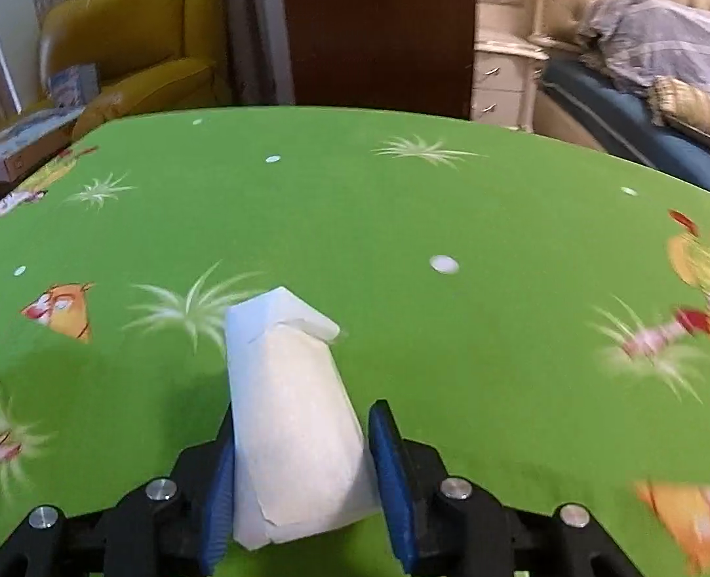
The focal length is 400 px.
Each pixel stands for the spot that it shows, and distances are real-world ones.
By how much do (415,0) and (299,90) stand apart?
0.736ft

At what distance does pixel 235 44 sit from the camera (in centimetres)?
132.7

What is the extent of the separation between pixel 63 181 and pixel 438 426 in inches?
15.46

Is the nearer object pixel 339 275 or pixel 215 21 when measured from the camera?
pixel 339 275

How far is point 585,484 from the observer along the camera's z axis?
114mm

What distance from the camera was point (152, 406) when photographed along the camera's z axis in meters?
0.142

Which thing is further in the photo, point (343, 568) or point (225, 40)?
point (225, 40)

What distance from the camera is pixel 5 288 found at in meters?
0.201

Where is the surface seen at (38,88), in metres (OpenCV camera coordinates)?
(-1.323, -0.910, 1.191)

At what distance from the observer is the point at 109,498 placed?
0.368ft

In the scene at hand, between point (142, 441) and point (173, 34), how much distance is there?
1.422 m

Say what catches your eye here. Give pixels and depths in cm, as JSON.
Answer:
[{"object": "white folded paper packet", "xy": [292, 414], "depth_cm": 9.3}]

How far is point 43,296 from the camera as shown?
0.193 meters

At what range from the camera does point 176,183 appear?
273 millimetres

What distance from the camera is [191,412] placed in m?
0.140

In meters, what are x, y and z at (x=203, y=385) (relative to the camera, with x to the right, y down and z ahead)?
(-0.059, 0.038, 0.149)

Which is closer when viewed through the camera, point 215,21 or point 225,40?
point 215,21

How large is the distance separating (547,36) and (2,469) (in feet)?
6.348
